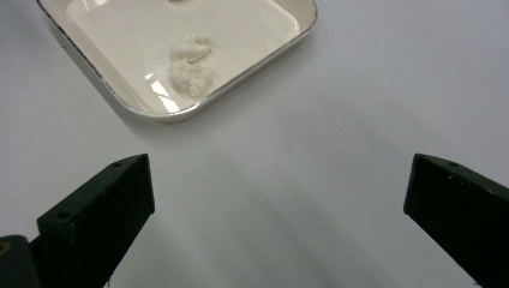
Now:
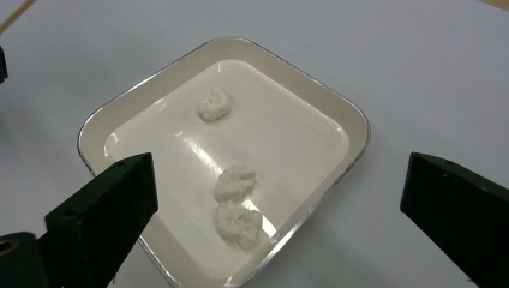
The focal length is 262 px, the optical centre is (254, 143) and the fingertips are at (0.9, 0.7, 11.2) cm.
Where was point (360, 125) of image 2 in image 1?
[309, 11]
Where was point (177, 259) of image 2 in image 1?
[127, 94]
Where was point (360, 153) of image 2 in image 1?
[306, 30]
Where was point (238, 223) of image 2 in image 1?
[189, 73]
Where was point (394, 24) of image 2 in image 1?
out of view
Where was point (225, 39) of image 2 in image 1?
out of view
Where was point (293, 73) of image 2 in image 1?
out of view
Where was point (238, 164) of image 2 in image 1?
[195, 30]
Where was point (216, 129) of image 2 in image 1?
[179, 6]
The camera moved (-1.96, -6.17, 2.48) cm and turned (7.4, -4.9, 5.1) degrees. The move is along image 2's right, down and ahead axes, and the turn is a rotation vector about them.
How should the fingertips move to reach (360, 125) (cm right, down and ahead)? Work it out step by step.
In image 1: (309, 11)
Lens distortion: small
Corrected for the turn = (309, 11) rotated by (-7.4, 4.9, -5.1) degrees = (319, 44)
Shift in y = 44 - 125 = -81 px
Pixels from centre = 44 - 143 = -99 px
Depth = (focal length * move down - pixels from centre * move ahead) / shift = (262 * (-6.17) - (-99) * 2.48) / (-81) = (-1616.54 - (-245.52)) / (-81) = -1371.02 / (-81) = 16.9 cm
Right of the camera = (x - centre x) * depth / focal length = (360 - 254) * 16.9 / 262 = 6.8 cm
Down from the camera = (y - centre y) * depth / focal length = (125 - 143) * 16.9 / 262 = -1.2 cm
Offset = (right, down, depth) - fingertips = (6.8, -1.2, 16.9) - (0.9, 0.7, 11.2) = (5.9, -1.9, 5.7) cm
Between the fingers? no
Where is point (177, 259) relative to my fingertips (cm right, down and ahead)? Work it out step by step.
In image 1: (127, 94)
Lens distortion: small
Corrected for the turn = (127, 94) rotated by (-7.4, 4.9, -5.1) degrees = (153, 139)
Shift in y = 139 - 259 = -120 px
Pixels from centre = 139 - 143 = -4 px
Depth = (focal length * move down - pixels from centre * move ahead) / shift = (262 * (-6.17) - (-4) * 2.48) / (-120) = (-1616.54 - (-9.92)) / (-120) = -1606.62 / (-120) = 13.4 cm
Right of the camera = (x - centre x) * depth / focal length = (177 - 254) * 13.4 / 262 = -3.9 cm
Down from the camera = (y - centre y) * depth / focal length = (259 - 143) * 13.4 / 262 = 5.9 cm
Offset = (right, down, depth) - fingertips = (-3.9, 5.9, 13.4) - (0.9, 0.7, 11.2) = (-4.8, 5.2, 2.2) cm
Between the fingers? no
